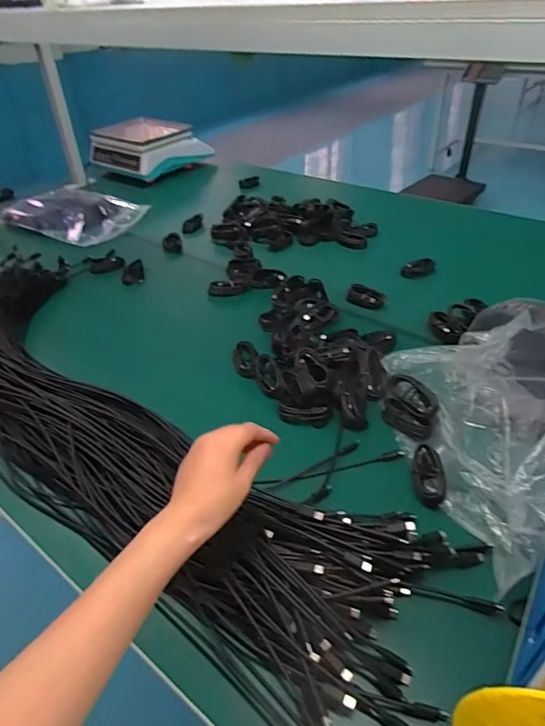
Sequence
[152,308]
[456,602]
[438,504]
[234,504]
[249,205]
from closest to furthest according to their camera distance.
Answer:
1. [234,504]
2. [456,602]
3. [438,504]
4. [152,308]
5. [249,205]

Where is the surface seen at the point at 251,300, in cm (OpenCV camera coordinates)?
(-4.0, -12.0, 90.7)

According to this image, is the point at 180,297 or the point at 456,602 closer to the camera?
the point at 456,602

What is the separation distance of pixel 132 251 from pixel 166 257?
0.081m

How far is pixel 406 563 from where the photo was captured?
18.26 inches

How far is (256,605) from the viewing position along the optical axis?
0.440 m

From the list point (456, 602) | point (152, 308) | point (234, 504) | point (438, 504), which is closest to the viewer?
point (234, 504)

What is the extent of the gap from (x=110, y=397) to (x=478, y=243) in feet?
2.482

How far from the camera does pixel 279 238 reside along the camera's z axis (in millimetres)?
1075

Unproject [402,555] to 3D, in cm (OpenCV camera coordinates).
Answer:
(12.9, 19.2, 46.9)

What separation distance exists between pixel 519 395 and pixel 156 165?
1190mm

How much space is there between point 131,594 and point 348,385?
1.323 ft

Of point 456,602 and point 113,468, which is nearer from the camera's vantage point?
point 456,602

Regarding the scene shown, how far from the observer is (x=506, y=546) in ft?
1.618

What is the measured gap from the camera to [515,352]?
1.980 feet

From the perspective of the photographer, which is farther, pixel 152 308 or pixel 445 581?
pixel 152 308

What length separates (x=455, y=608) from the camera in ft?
1.506

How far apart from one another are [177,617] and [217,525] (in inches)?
5.14

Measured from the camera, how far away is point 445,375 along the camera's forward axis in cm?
66.2

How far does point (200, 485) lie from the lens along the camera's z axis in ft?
1.288

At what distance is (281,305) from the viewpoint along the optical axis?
0.875m

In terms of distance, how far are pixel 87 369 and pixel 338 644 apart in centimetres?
57.8

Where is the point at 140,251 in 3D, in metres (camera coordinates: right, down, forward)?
(-0.297, -0.252, 1.061)
